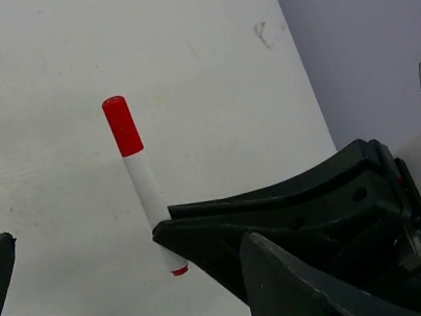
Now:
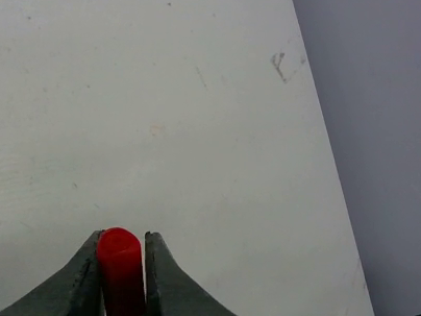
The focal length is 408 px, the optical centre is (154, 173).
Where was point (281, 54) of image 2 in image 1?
[262, 23]
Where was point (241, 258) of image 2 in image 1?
hidden
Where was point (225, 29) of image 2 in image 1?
[208, 6]
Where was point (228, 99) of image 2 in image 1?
[219, 68]
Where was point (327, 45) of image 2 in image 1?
[304, 11]
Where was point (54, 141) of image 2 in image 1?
[74, 116]
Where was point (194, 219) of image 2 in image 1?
[201, 176]
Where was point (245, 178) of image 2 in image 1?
[242, 137]
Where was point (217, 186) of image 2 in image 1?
[218, 145]
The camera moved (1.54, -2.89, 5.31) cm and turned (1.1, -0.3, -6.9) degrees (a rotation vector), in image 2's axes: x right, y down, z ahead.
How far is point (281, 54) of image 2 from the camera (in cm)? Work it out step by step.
In image 1: (262, 23)
Lens distortion: small
Corrected for the turn = (262, 23) rotated by (-1.1, 0.3, 6.9) degrees = (280, 46)
Disparity in y = 46 - 54 = -8 px, too small to triangulate
Depth ≈ 59.6 cm
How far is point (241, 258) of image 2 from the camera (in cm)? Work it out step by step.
In image 1: hidden, so can't triangulate
Depth ≈ 45.8 cm
